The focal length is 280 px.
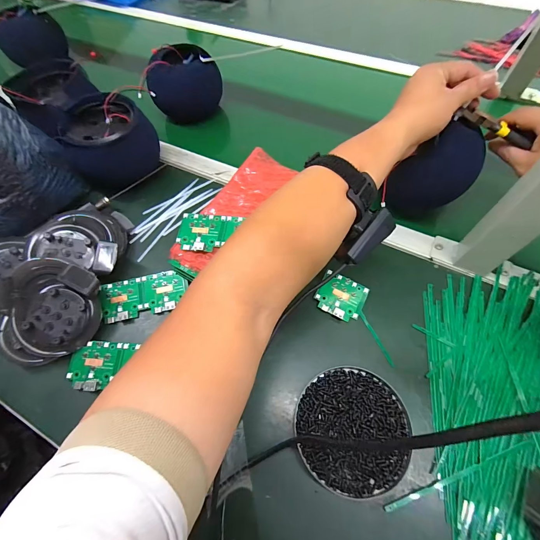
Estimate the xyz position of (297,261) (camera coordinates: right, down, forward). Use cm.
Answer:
(2.1, -0.6, 21.7)

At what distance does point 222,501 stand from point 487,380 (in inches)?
11.82

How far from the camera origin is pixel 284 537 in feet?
0.853

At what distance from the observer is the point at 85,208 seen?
413 mm

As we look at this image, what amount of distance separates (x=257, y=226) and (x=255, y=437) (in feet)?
0.989

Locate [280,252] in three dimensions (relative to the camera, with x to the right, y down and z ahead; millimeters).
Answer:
(8, -13, 210)

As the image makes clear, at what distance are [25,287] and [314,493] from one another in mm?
384

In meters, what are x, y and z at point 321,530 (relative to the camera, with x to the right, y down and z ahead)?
(0.048, 0.240, 0.262)

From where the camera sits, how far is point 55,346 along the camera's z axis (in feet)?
1.094

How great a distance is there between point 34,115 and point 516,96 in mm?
877

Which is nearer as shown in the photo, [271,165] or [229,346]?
[229,346]

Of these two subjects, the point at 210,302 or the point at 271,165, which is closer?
the point at 210,302

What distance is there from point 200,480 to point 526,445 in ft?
1.060

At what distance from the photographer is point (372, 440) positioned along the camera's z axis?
27.4cm

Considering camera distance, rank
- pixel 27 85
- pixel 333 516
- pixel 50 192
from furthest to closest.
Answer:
pixel 27 85 > pixel 50 192 > pixel 333 516

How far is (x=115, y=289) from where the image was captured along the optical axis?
0.376 metres

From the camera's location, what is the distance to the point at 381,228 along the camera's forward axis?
301 millimetres

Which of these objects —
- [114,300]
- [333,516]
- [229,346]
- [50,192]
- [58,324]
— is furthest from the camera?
[50,192]

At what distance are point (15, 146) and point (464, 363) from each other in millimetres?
601

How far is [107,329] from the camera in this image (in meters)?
0.363

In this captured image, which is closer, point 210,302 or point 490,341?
point 210,302

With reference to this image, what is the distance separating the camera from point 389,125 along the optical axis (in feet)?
0.946

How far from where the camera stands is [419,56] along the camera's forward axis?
3.025ft
